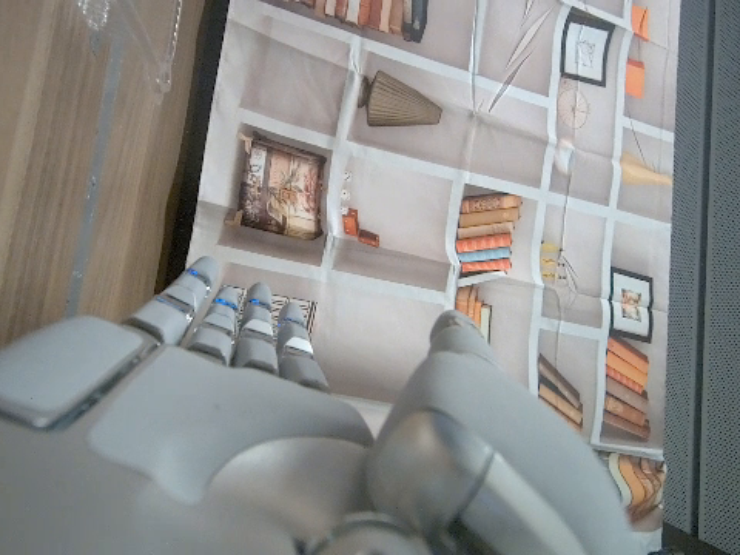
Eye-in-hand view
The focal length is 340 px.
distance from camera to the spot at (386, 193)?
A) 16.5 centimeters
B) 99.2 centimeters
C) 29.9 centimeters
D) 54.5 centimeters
D
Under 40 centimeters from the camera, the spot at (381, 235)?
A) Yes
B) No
B
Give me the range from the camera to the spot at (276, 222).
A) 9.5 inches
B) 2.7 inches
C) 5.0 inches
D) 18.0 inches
D
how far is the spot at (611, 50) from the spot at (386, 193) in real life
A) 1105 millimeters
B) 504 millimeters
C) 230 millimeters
B
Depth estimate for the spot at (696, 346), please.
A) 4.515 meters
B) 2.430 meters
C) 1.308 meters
C
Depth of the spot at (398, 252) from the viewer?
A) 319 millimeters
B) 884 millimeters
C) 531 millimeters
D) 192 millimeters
C
